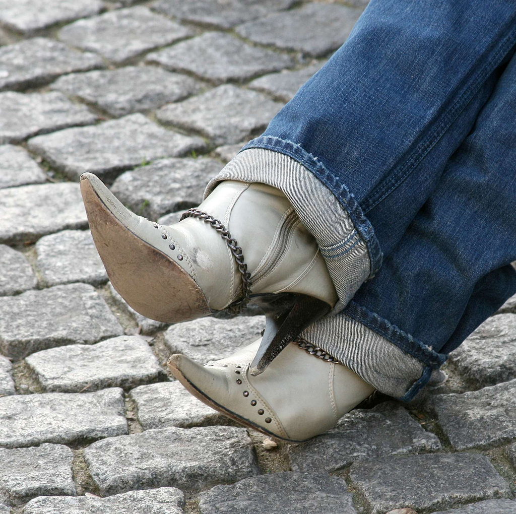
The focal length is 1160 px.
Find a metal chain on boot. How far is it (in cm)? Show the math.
Position in the image: (234, 252)
Edge pixels: (198, 209), (250, 299)
Size in the image = √((250 − 198)² + (299 − 209)²) = 104 px
Physical size ≈ 10.0 cm
Distance from the camera = focal length × physical size / size in the image = 1160 × 10.0 / 104 = 111.5 cm
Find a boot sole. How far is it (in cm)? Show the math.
Position in the image: (141, 268)
Edge pixels: (80, 181), (189, 318)
Size in the image = √((189 − 80)² + (318 − 181)²) = 175 px
Physical size ≈ 16.3 cm
Distance from the camera = focal length × physical size / size in the image = 1160 × 16.3 / 175 = 108.0 cm
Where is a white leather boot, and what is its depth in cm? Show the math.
Position in the image: (214, 259)
Edge pixels: (90, 229), (334, 288)
Size in the image = √((334 − 90)² + (288 − 229)²) = 251 px
Physical size ≈ 24.1 cm
Distance from the camera = focal length × physical size / size in the image = 1160 × 24.1 / 251 = 111.4 cm
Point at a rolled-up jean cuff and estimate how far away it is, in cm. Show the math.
Position in the image: (313, 211)
Edge pixels: (250, 143), (373, 273)
Size in the image = √((373 − 250)² + (273 − 143)²) = 179 px
Physical size ≈ 17.6 cm
Distance from the camera = focal length × physical size / size in the image = 1160 × 17.6 / 179 = 114.1 cm
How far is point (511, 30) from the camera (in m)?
1.19
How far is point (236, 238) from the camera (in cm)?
112.0
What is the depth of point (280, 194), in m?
1.15
